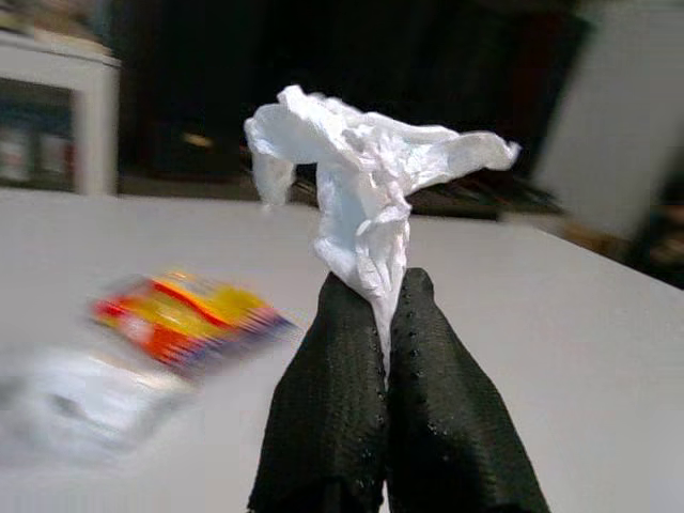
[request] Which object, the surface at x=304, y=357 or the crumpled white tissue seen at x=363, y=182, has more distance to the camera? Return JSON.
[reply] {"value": "crumpled white tissue seen at x=363, y=182"}
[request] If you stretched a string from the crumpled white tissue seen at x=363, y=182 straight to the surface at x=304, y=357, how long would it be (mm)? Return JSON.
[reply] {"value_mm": 41}
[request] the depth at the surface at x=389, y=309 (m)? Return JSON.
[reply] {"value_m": 0.075}
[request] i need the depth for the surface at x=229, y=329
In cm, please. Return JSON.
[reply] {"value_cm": 27.0}
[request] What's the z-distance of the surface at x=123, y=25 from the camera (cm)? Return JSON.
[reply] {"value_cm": 93.6}
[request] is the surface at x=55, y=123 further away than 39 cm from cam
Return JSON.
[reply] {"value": true}
